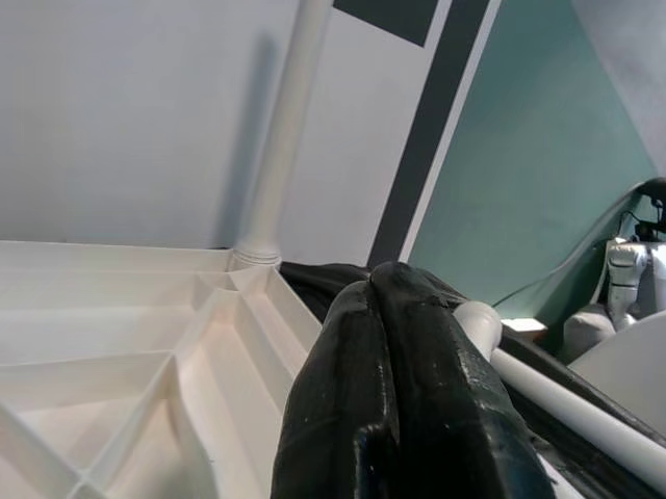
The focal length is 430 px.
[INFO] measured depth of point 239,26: 0.426 metres
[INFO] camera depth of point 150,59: 0.407 metres
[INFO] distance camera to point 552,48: 0.822 metres
